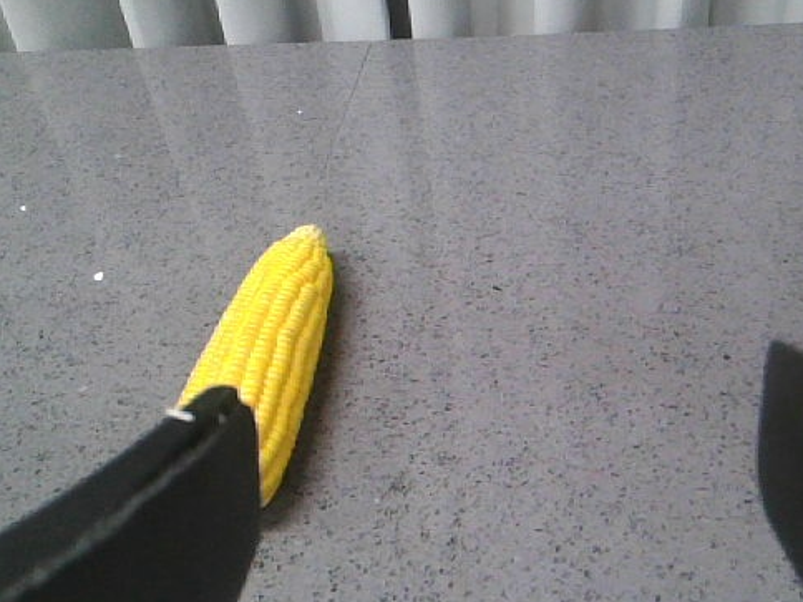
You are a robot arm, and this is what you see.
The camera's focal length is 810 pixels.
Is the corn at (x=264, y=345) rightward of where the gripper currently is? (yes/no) no
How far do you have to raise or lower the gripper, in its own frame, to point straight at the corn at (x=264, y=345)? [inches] down by 4.2 inches
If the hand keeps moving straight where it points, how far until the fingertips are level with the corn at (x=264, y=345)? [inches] 8.4 inches
